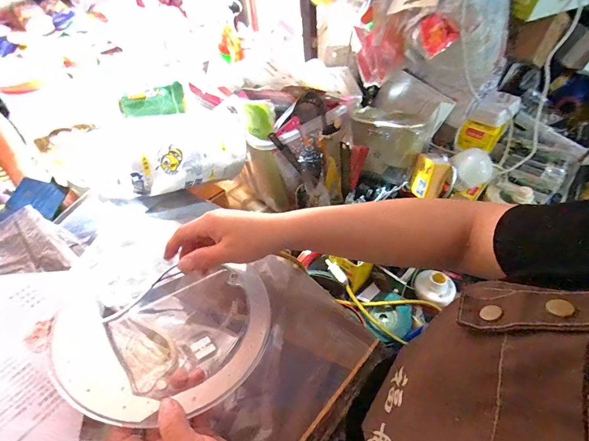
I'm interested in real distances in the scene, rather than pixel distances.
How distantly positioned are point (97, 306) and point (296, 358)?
0.227 metres

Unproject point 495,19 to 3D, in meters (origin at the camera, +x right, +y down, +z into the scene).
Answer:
(0.318, -0.318, 0.488)

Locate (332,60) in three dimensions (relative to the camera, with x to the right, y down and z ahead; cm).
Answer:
(9.5, -40.3, 78.1)

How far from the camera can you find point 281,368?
14.32 inches

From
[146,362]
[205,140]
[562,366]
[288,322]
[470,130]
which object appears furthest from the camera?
[470,130]

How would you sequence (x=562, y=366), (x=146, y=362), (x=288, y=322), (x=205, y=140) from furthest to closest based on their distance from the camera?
1. (x=205, y=140)
2. (x=288, y=322)
3. (x=146, y=362)
4. (x=562, y=366)

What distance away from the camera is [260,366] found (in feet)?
1.176

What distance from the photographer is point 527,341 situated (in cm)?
20.6

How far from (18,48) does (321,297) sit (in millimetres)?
2592

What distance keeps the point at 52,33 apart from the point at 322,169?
2513 millimetres

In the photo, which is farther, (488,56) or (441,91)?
(441,91)

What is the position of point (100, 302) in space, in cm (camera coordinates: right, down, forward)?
(-21.1, 8.9, 34.6)

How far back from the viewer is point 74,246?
45.5cm

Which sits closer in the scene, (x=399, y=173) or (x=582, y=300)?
(x=582, y=300)

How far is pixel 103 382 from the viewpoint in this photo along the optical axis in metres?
0.291

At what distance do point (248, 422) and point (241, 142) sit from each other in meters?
0.443

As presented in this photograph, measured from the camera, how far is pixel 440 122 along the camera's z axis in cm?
70.2

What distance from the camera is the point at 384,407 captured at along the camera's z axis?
267 millimetres

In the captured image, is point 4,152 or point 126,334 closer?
point 126,334

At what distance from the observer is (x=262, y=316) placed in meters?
0.375

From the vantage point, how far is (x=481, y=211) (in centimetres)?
34.6

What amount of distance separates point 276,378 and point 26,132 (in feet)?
7.752

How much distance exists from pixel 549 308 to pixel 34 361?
0.446m
